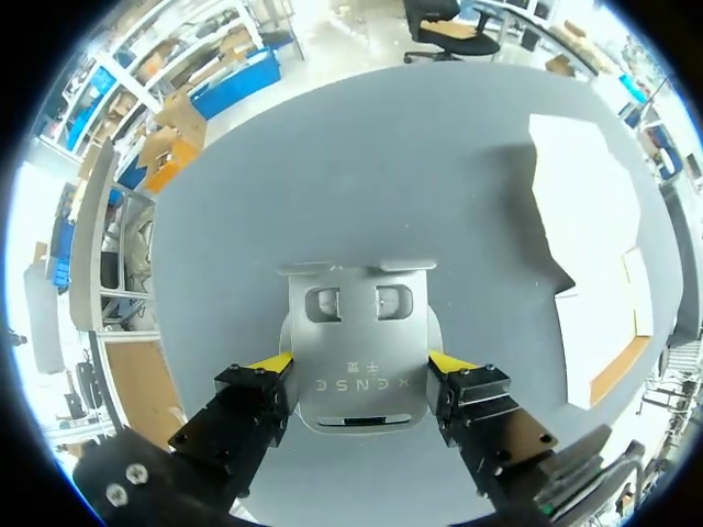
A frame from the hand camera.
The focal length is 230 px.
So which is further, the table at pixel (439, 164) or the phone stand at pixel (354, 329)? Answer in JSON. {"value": "table"}
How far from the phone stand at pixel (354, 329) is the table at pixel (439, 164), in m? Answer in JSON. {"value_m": 0.220}
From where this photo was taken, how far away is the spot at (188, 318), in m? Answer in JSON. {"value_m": 0.242}
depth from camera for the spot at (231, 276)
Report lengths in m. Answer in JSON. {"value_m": 0.242}
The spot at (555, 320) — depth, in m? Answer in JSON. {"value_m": 0.187}
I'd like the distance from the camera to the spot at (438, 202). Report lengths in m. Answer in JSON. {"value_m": 0.225}
